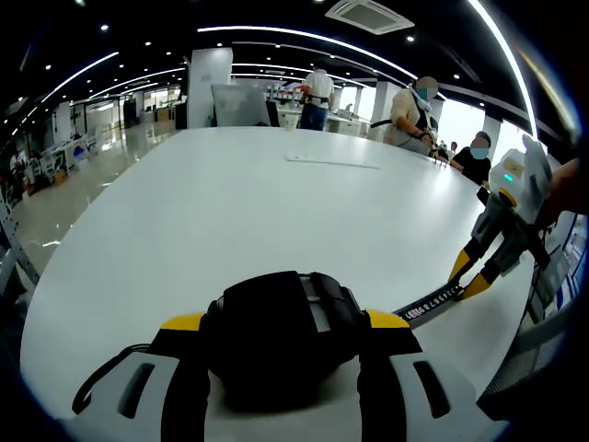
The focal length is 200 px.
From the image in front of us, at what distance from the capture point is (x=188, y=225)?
0.237 metres

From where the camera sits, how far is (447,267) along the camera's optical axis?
0.224m

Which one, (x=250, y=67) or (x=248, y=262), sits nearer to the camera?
(x=248, y=262)

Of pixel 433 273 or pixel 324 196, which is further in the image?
pixel 324 196

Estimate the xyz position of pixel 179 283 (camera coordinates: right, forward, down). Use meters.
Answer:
(-0.110, 0.164, 0.057)

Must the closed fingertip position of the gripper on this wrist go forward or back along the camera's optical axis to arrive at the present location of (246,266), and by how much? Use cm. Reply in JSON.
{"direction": "forward", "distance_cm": 8.1}

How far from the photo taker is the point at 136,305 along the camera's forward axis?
0.429ft

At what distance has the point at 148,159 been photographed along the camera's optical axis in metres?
0.452

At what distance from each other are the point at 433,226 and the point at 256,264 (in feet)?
1.142

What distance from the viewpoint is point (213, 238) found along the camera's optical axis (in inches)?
8.86

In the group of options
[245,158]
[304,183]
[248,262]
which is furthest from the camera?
[245,158]

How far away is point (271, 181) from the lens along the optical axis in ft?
1.222

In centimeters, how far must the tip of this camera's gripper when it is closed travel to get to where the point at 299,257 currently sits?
10.5

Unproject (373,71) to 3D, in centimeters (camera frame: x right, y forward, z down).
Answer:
(234.2, 389.8, -441.0)

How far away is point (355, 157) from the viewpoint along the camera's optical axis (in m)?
0.633

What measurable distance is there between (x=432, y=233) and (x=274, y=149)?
0.492 m

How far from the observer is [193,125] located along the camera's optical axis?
297.5 cm

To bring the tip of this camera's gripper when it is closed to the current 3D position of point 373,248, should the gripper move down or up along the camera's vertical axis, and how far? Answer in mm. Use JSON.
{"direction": "up", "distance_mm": 28}

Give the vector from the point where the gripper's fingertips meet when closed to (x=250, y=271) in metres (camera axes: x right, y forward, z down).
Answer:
(-0.045, 0.077, -0.012)

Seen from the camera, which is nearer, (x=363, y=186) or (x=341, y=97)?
(x=363, y=186)

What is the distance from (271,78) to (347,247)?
705.8 cm

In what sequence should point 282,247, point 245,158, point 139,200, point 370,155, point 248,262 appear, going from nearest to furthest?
point 248,262 < point 282,247 < point 139,200 < point 245,158 < point 370,155

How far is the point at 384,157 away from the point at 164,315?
892mm

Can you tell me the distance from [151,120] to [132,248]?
5.639m

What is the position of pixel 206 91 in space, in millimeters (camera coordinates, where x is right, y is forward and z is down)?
(-1550, 2705, -2456)

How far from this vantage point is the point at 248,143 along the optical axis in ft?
2.046

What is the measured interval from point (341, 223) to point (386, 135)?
4.759 ft
